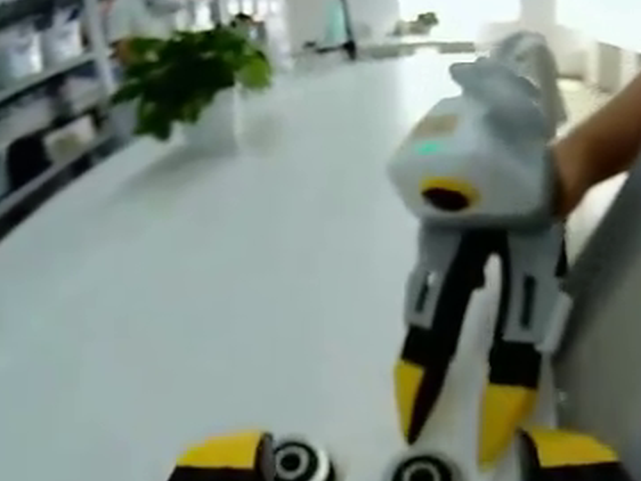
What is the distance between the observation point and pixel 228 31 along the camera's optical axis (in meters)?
0.706

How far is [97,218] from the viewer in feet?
2.132

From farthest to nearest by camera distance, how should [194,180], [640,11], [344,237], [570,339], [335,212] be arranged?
[640,11]
[194,180]
[335,212]
[344,237]
[570,339]

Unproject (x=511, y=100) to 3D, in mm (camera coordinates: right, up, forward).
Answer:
(77, 60, 135)

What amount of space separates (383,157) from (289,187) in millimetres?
153

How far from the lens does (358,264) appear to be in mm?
356

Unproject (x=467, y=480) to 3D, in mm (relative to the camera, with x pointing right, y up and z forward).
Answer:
(75, -132, 166)

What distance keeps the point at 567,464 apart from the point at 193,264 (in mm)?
412

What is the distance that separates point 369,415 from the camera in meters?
0.219

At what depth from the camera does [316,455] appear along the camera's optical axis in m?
0.185

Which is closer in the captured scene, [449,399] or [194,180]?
[449,399]

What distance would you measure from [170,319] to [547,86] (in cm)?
93.4

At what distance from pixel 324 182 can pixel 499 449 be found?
430mm

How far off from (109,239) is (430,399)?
544mm

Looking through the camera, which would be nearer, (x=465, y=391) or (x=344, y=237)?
(x=465, y=391)

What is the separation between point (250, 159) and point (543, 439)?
0.678m

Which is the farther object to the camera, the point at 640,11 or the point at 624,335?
the point at 640,11

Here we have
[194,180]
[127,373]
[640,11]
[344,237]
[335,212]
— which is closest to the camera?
[127,373]

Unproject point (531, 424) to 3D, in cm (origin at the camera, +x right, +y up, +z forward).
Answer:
(12.3, -11.2, 18.2)

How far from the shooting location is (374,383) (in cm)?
23.9

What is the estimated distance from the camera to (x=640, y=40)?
3.054 metres

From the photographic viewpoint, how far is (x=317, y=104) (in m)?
1.003

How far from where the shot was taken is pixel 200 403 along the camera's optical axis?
0.254m
